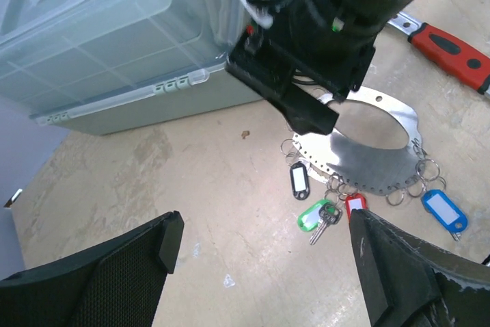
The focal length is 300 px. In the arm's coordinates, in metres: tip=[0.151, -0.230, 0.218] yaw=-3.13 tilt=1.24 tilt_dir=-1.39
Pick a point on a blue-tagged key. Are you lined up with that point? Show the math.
Blue-tagged key: at (441, 206)
Spot straight below the gripper: (356, 246)
Error right in the picture ≈ 0.089 m
Error up in the picture ≈ 0.036 m
Picture right, in the arm's axes = (cos(yaw), sin(yaw)) = (cos(-3.13), sin(-3.13)) = (-1.000, -0.012)
Picture up, in the arm's axes = (-sin(yaw), cos(yaw)) = (0.012, -1.000)
Move = error right * picture right + error up * picture up = 0.089 * (-1.000, -0.012) + 0.036 * (0.012, -1.000) = (-0.089, -0.037) m
Target = tip + move = (0.151, -0.230) + (-0.089, -0.037) = (0.062, -0.267) m
Distance to move = sqrt((-0.089)^2 + (-0.037)^2) = 0.096 m
Lined up (within 0.02 m)? 0.096 >= 0.02, so no
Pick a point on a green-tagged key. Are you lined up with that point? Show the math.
Green-tagged key: at (307, 220)
Spot straight below the gripper: (356, 246)
Error right in the picture ≈ -0.056 m
Error up in the picture ≈ 0.033 m
Picture right, in the arm's axes = (cos(yaw), sin(yaw)) = (cos(-3.13), sin(-3.13)) = (-1.000, -0.012)
Picture up, in the arm's axes = (-sin(yaw), cos(yaw)) = (0.012, -1.000)
Move = error right * picture right + error up * picture up = -0.056 * (-1.000, -0.012) + 0.033 * (0.012, -1.000) = (0.056, -0.032) m
Target = tip + move = (0.151, -0.230) + (0.056, -0.032) = (0.207, -0.262) m
Distance to move = sqrt(0.056^2 + (-0.032)^2) = 0.064 m
Lined up (within 0.02 m)? 0.064 >= 0.02, so no
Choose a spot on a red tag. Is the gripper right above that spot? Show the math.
Red tag: at (354, 202)
Spot straight below the gripper: (356, 246)
Error right in the picture ≈ 0.003 m
Error up in the picture ≈ 0.049 m
Picture right, in the arm's axes = (cos(yaw), sin(yaw)) = (cos(-3.13), sin(-3.13)) = (-1.000, -0.012)
Picture up, in the arm's axes = (-sin(yaw), cos(yaw)) = (0.012, -1.000)
Move = error right * picture right + error up * picture up = 0.003 * (-1.000, -0.012) + 0.049 * (0.012, -1.000) = (-0.002, -0.049) m
Target = tip + move = (0.151, -0.230) + (-0.002, -0.049) = (0.149, -0.279) m
Distance to move = sqrt((-0.002)^2 + (-0.049)^2) = 0.049 m
Lined up (within 0.02 m)? 0.049 >= 0.02, so no
